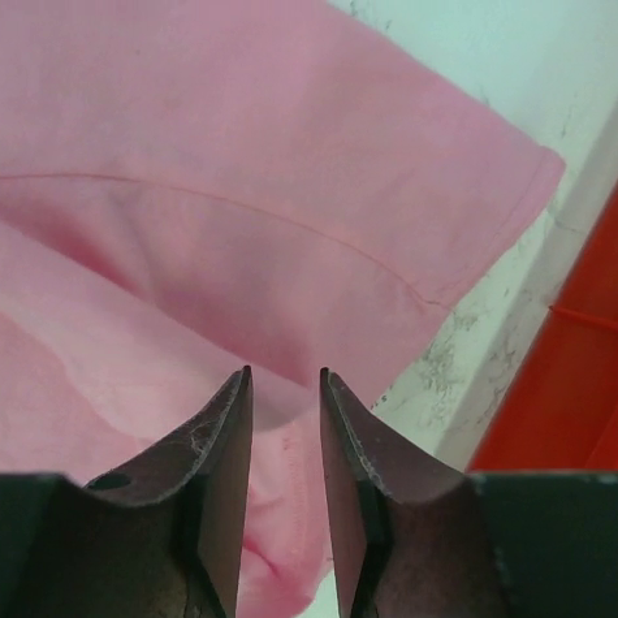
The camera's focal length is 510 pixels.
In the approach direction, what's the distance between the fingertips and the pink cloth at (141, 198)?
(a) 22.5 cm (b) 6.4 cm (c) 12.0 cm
(b) 6.4 cm
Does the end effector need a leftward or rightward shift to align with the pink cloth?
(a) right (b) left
(b) left
